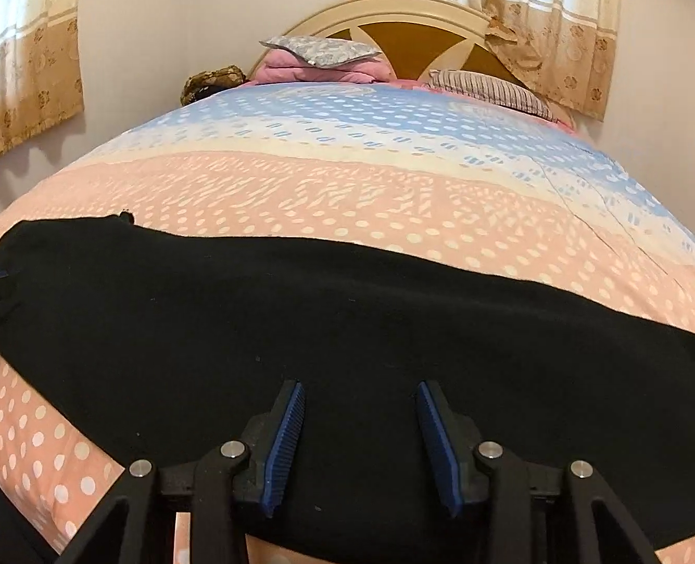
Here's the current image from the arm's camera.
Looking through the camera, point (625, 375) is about 11.2 cm away.
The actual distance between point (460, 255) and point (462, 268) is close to 1.5 cm.
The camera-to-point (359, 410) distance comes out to 11.7 cm.
